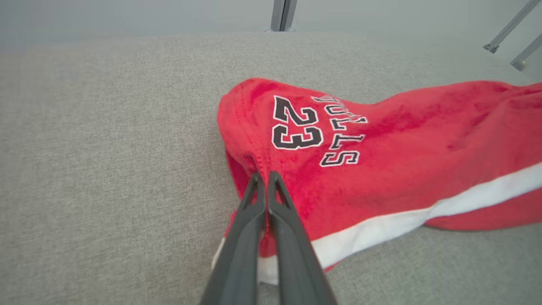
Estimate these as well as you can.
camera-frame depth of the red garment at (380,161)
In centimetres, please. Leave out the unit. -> 14
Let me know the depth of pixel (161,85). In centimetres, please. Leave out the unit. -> 19
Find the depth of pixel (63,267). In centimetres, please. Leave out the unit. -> 10
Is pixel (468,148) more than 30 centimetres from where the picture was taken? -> no
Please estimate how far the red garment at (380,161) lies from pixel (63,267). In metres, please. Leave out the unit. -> 0.19
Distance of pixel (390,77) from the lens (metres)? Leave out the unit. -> 0.26
